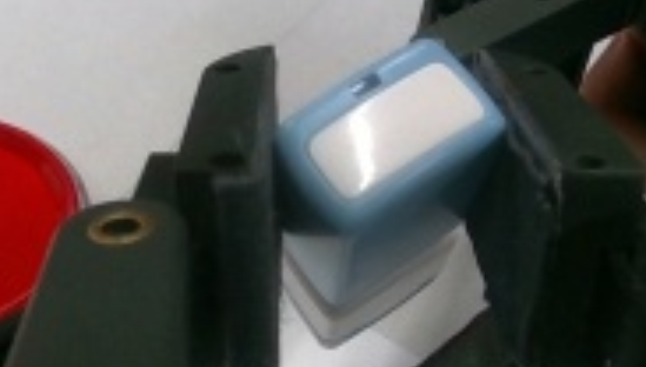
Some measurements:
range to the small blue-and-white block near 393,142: 96 millimeters.
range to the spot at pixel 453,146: 97 millimeters.
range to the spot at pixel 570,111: 93 millimeters.
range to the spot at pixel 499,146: 99 millimeters.
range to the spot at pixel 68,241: 73 millimeters.
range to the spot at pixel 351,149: 96 millimeters.
